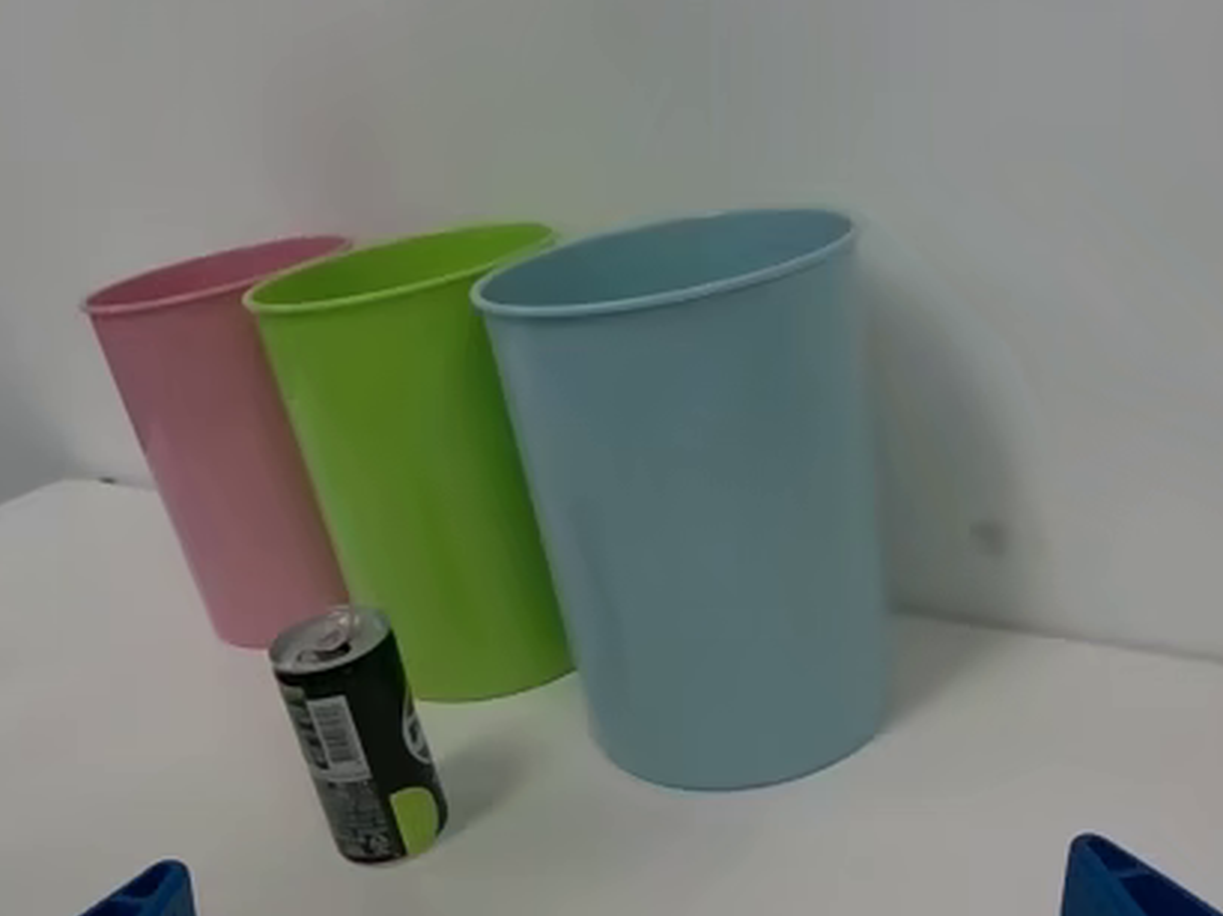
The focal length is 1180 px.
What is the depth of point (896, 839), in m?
0.468
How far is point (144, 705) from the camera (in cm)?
69.4
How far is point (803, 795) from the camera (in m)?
0.506
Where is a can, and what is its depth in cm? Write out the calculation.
Position in the image: (362, 738)
Endpoints: (319, 615), (407, 856)
Size in pixels = √((407 − 319)² + (856 − 615)²) = 257 px
Real size ≈ 11.2 cm
Depth = focal length × real size ÷ size in pixels = 1180 × 11.2 ÷ 257 = 51.4 cm
